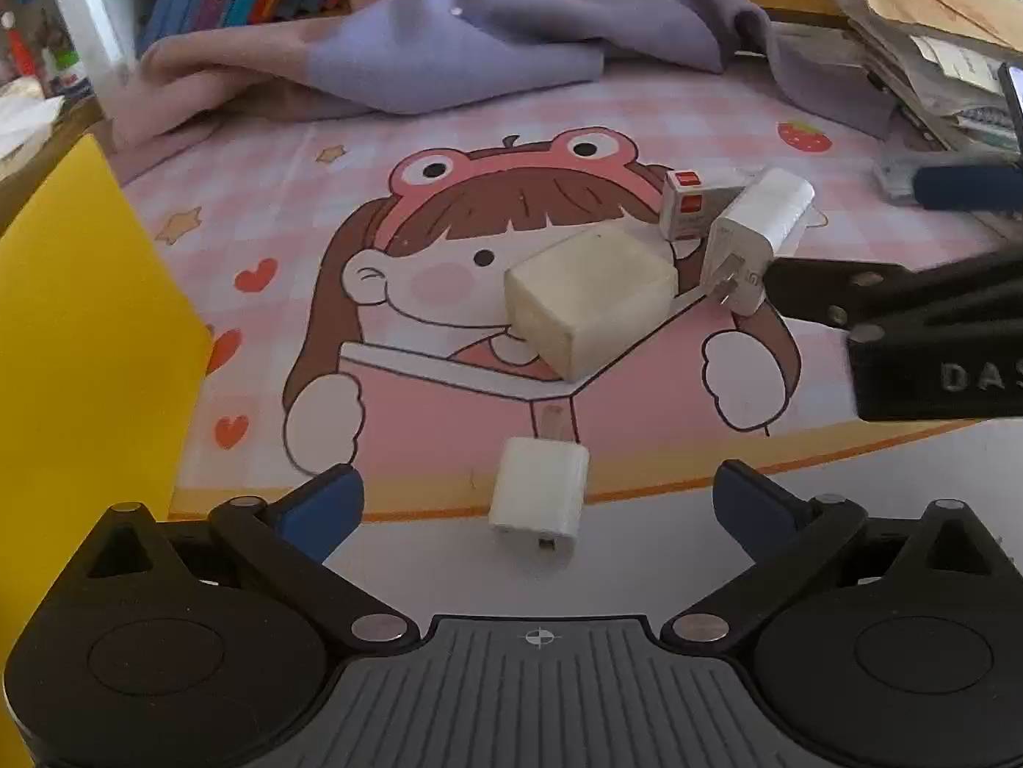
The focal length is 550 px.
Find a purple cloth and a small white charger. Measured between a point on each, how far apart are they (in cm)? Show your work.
Purple cloth: at (482, 41), depth ≈ 31.8 cm
Small white charger: at (538, 497), depth ≈ 14.7 cm
Gap across the image ≈ 23.8 cm
Depth gap = 31.8 - 14.7 = 17.1 cm
Total distance = sqrt(gap across the image^2 + depth gap^2) = sqrt(23.8^2 + 17.1^2) = 29.3 cm
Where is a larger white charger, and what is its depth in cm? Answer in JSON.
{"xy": [758, 236], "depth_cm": 18.6}
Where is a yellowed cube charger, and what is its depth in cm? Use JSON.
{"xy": [590, 301], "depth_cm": 18.9}
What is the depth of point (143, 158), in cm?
32.5
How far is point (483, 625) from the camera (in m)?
0.06
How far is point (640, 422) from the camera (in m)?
0.19
